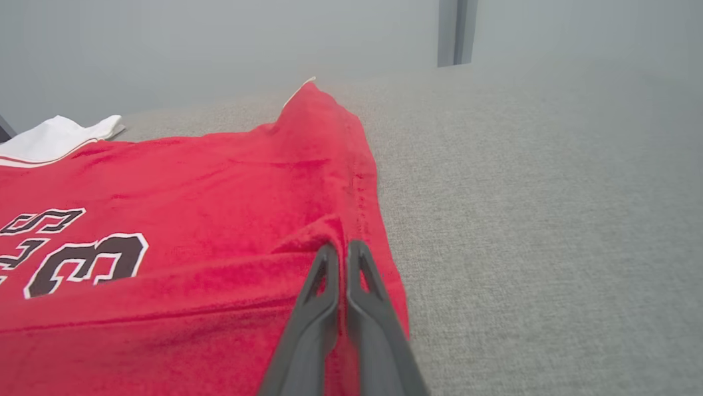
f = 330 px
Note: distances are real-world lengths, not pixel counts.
1. Any idea how far point (543,215) is from point (122,351)?
approx 0.219 m
2. Any idea how far point (191,231) is from point (535,119)?
approx 0.255 m
3. Any idea how far point (361,217) is from point (535,269)?
approx 0.089 m
4. Depth reading at point (361,217)?
I'd estimate 0.181 m.
5. please estimate depth for point (543,215)
Estimated at 0.183 m.
6. What's the depth to point (122,351)?
It's 0.135 m away.
7. Is point (535,119) less than 0.43 m away from where the picture was taken? Reply YES or NO.
YES
